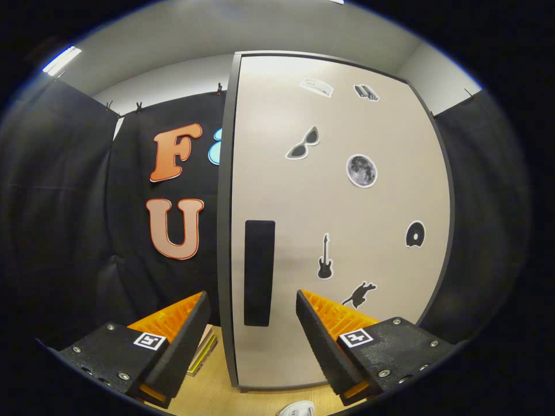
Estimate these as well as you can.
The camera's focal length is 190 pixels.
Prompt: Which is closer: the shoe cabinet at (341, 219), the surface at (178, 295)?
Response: shoe cabinet at (341, 219)

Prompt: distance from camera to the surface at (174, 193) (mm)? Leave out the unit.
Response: 774

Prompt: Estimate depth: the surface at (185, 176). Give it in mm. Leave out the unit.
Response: 780

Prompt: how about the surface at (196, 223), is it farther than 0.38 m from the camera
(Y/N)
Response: Y

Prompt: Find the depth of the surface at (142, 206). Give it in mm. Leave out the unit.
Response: 770

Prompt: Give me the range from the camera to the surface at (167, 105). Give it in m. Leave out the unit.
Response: 0.831

